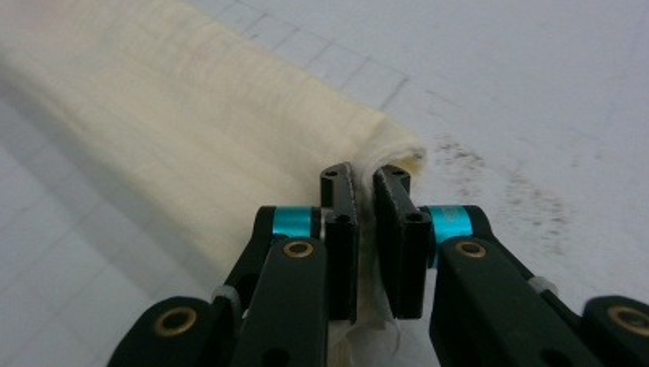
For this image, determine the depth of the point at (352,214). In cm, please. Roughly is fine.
~8 centimetres

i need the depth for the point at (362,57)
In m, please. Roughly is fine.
~0.16 metres

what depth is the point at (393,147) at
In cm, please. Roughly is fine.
~11 centimetres

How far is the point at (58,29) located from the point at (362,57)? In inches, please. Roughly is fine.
~6 inches

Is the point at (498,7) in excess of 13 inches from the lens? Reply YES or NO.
NO

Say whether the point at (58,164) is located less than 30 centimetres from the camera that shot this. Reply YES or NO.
YES

